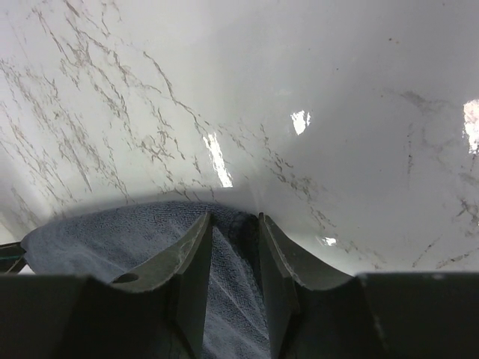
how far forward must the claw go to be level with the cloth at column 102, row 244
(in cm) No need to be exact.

Approximately 3 centimeters.

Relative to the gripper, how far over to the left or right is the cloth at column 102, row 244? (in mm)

Around 102 millimeters left.

